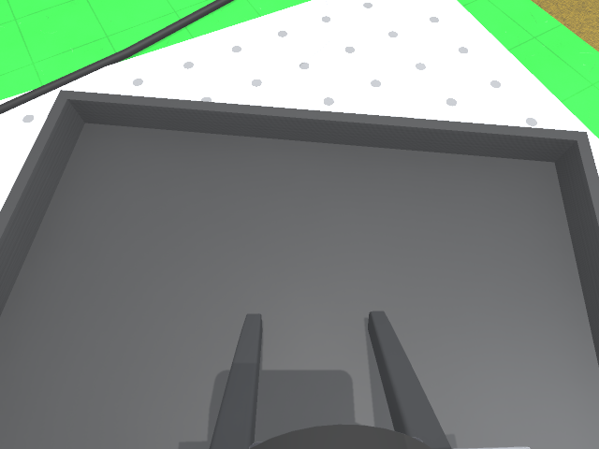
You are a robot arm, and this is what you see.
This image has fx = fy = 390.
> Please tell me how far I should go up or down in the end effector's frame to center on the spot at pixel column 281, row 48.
Up: 9 centimeters.
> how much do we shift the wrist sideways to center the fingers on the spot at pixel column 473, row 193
Right: 8 centimeters.
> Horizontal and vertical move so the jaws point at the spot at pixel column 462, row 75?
Right: 9 centimeters / up: 8 centimeters.
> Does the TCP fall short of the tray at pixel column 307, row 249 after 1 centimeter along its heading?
Yes.
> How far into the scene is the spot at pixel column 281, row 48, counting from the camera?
Roughly 23 centimeters.
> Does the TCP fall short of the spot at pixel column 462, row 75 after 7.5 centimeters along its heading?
Yes.
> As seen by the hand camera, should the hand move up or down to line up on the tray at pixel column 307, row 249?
Up.
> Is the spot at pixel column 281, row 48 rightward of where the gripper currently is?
No.
